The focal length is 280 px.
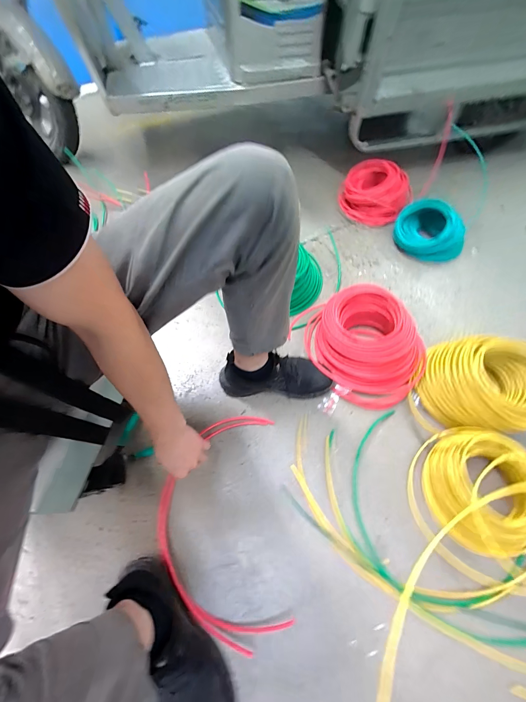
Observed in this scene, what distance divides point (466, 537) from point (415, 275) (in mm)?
672

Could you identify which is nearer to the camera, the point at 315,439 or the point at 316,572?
the point at 316,572

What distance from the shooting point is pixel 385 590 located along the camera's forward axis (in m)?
0.528

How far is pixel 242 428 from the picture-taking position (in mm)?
672

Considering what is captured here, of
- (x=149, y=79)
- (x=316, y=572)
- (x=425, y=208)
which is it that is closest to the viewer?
(x=316, y=572)

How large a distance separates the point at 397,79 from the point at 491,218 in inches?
22.30

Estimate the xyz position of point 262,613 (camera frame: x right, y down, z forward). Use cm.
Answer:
(0.0, 48.0, 51.7)

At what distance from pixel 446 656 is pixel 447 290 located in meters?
0.835

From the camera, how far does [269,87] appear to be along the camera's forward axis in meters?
0.948

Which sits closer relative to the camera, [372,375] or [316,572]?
[316,572]

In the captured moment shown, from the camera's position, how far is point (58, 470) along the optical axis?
1.580 ft

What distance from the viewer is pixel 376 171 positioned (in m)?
1.001

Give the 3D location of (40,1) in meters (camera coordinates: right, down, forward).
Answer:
(-0.666, -1.046, 0.847)

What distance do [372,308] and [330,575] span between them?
1.960ft

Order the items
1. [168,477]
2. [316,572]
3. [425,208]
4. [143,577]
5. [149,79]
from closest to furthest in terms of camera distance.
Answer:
[143,577] → [316,572] → [168,477] → [425,208] → [149,79]

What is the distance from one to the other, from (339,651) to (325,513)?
20.9 centimetres

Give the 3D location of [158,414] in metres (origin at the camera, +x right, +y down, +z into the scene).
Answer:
(-0.153, 0.093, 0.412)

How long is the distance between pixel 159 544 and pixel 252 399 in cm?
35.2

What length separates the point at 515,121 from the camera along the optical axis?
3.736ft

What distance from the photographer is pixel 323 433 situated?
2.193 ft

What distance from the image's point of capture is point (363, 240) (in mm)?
993

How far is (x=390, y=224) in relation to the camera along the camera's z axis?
3.237ft

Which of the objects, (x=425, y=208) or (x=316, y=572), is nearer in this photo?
(x=316, y=572)
